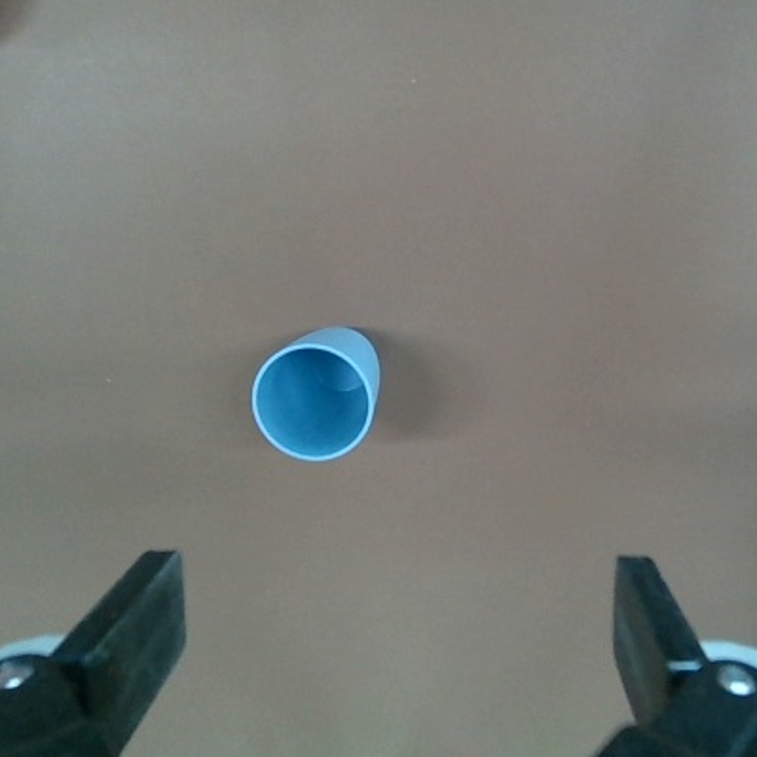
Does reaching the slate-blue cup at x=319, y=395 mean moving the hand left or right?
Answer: left
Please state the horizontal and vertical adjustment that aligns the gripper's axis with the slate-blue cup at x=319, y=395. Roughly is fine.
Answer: left: 86 mm / down: 51 mm
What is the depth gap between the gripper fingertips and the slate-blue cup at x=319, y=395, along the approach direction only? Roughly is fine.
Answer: around 381 mm
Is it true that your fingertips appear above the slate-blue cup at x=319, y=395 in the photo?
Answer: no
